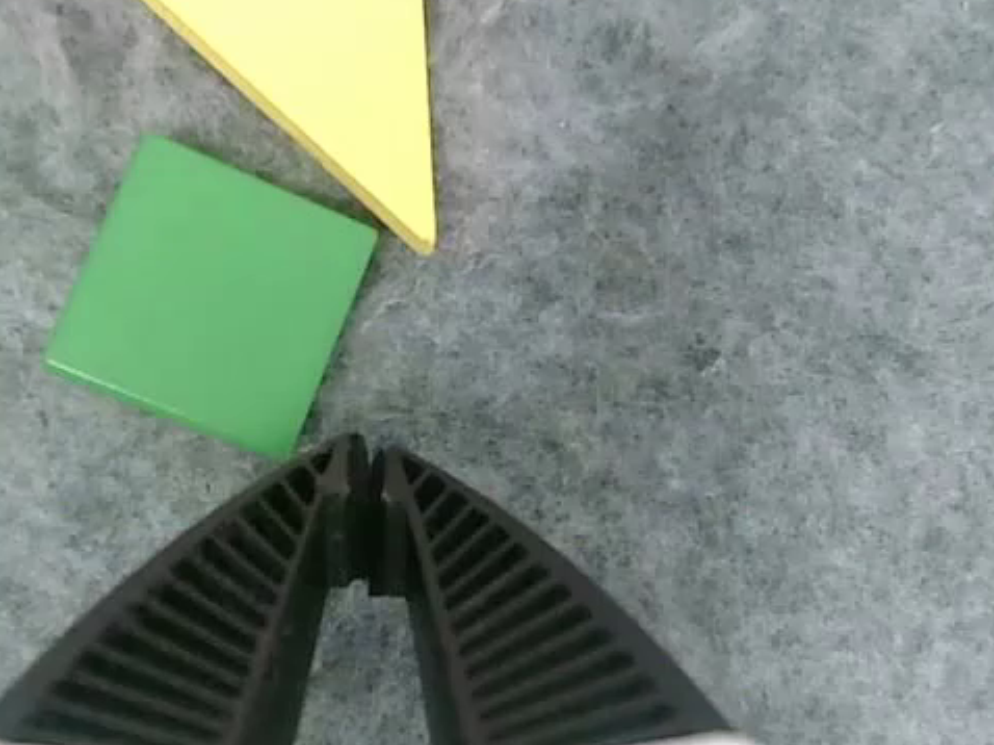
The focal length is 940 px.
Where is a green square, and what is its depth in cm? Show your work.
Pixel: (211, 294)
Edge pixels: (92, 247), (331, 349)
Size in the image = sqrt((331 - 92)^2 + (349 - 247)^2) = 260 px
Actual size: about 3.4 cm
Depth = focal length * actual size / size in the image = 940 * 3.4 / 260 = 12.3 cm
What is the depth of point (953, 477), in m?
0.159
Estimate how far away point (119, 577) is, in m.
0.129
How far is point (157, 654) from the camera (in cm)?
8.8
